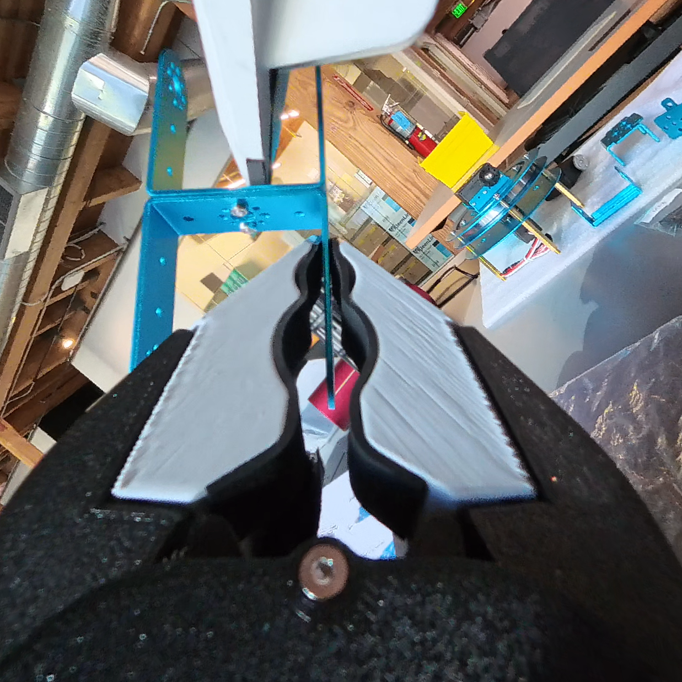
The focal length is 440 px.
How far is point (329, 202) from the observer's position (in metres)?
4.57

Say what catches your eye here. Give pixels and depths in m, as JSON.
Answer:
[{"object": "blue bracket", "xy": [237, 213], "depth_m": 0.141}]

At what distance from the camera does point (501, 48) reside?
5.780 feet

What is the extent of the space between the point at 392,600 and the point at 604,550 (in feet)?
0.10

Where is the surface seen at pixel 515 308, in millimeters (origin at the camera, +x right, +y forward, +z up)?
(159, 407, 34)

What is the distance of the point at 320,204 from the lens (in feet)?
0.46

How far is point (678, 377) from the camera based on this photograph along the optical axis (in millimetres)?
212

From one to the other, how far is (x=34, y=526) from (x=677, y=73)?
0.62m

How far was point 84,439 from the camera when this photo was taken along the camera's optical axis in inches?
2.87

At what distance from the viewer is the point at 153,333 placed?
0.13 m

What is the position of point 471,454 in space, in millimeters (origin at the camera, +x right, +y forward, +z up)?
(20, 73, -17)

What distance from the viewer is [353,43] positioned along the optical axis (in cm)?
10.7

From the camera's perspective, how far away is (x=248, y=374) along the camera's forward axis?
8.5 centimetres
